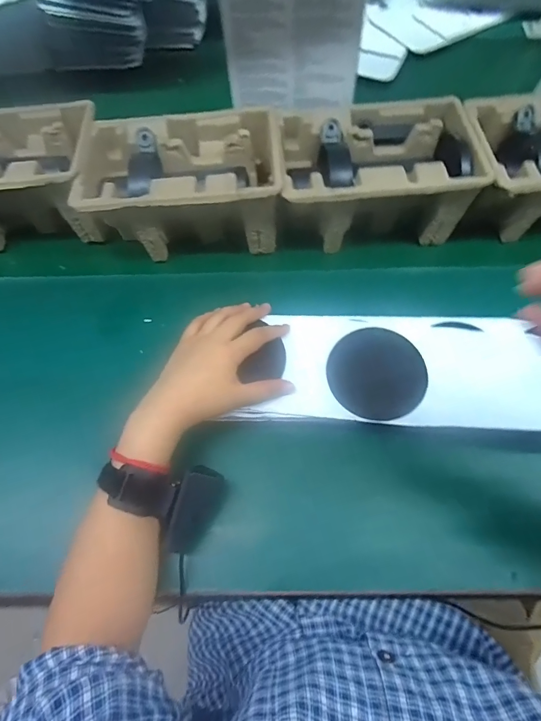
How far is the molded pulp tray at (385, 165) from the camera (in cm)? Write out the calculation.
Opposite edges: (281, 175), (492, 175)
True span ≈ 25.6 cm
Span in the image = 492 - 281 = 211 px
Focal length ≈ 400 px
Distance = focal length × true span / span in the image = 400 × 25.6 / 211 = 48.5 cm
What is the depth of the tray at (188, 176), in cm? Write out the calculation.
Opposite edges: (70, 189), (281, 187)
True span ≈ 25.7 cm
Span in the image = √((281 - 70)² + (189 - 187)²) = 211 px
Distance = focal length × true span / span in the image = 400 × 25.7 / 211 = 48.7 cm
